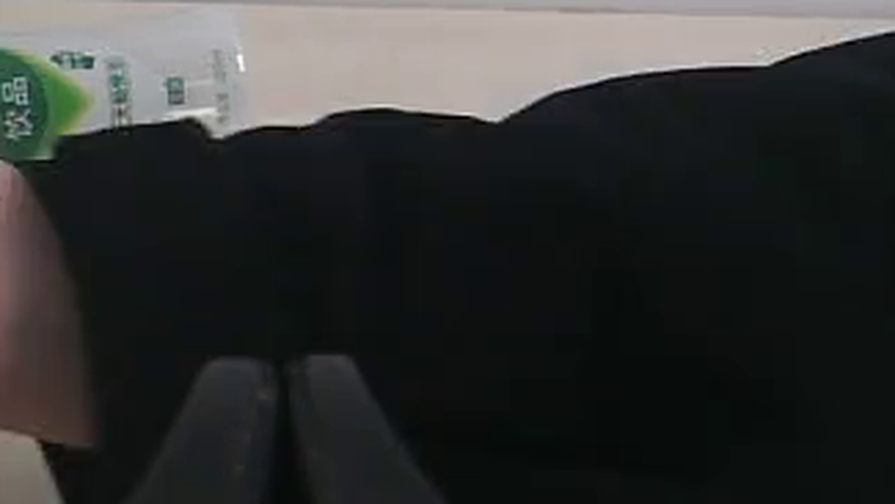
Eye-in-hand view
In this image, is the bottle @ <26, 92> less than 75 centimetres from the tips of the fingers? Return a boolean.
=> true
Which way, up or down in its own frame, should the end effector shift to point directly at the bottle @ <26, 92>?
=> down
